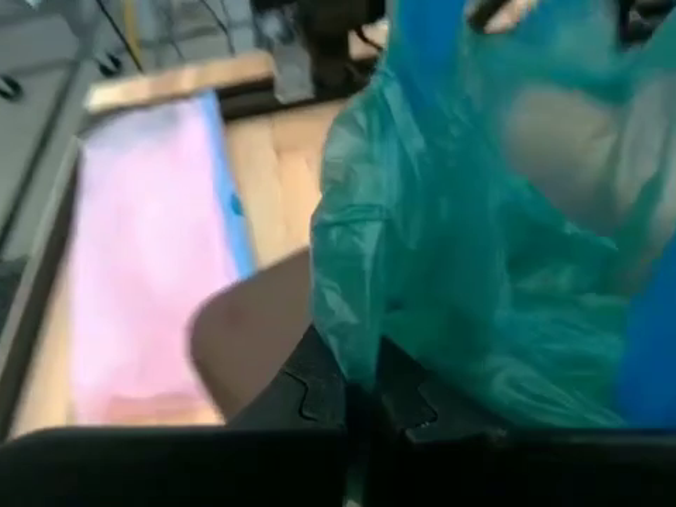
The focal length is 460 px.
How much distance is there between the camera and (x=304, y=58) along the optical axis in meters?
0.665

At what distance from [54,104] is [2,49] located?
798 mm

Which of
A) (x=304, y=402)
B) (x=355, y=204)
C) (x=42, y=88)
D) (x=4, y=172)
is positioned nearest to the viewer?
(x=304, y=402)

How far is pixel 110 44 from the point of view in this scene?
2.323 meters

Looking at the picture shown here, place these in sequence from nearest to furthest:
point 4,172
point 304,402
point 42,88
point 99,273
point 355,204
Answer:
point 304,402 < point 355,204 < point 99,273 < point 4,172 < point 42,88

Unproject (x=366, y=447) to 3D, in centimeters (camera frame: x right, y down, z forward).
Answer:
(0.5, 3.5, 8.2)

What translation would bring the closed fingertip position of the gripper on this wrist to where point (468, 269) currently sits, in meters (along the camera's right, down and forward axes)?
(0.036, -0.015, 0.028)

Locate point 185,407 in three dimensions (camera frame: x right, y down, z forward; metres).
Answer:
(-0.138, 0.140, 0.402)

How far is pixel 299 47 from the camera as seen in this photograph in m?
0.683

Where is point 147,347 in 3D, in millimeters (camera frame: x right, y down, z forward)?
(-175, 86, 405)

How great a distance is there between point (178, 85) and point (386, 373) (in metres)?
0.723

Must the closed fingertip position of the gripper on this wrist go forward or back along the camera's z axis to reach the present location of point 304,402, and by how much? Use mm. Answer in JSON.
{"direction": "back", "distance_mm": 46}

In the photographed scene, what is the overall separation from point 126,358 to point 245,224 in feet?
0.625

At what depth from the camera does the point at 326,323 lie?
0.089 m

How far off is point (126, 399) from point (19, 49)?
301.0cm

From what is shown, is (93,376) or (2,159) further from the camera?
(2,159)

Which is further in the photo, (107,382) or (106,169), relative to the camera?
(106,169)

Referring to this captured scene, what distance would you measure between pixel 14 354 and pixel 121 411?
0.494ft

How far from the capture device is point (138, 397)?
0.384 meters

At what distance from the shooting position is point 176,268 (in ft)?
1.519

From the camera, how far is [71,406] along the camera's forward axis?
1.354ft

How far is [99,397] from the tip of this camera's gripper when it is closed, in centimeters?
35.8

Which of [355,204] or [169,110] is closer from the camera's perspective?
[355,204]

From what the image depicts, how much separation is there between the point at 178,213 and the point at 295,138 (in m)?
0.187

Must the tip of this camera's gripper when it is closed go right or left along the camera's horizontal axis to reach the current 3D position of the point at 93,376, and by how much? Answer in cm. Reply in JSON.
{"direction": "left", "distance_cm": 21.7}

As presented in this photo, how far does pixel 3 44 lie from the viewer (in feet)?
8.427

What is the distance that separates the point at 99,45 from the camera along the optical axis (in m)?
2.284
